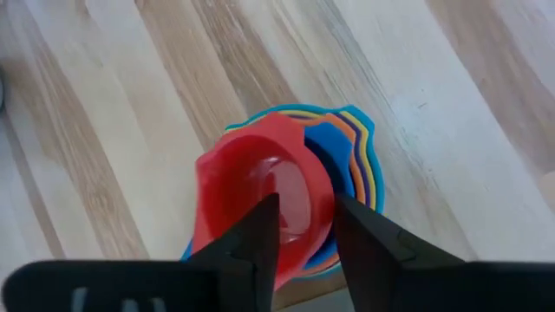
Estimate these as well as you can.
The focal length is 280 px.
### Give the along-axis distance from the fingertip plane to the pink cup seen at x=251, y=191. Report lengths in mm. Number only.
23

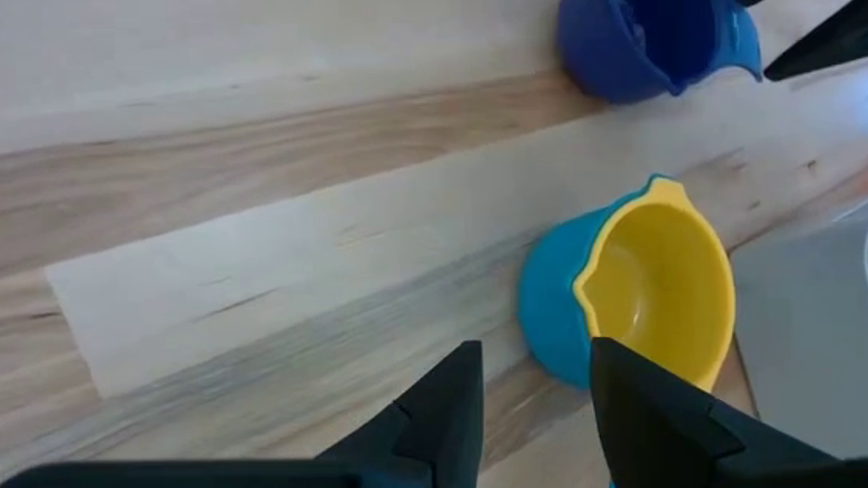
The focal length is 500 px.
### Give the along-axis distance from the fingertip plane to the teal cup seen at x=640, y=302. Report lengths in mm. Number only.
128

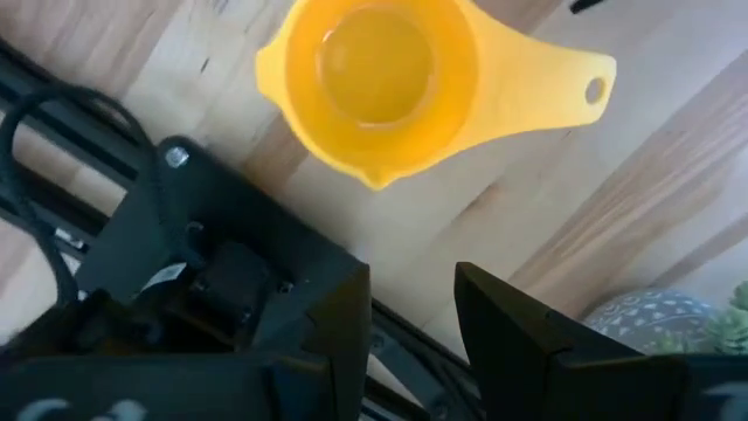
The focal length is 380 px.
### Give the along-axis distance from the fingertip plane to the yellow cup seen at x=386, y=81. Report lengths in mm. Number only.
99

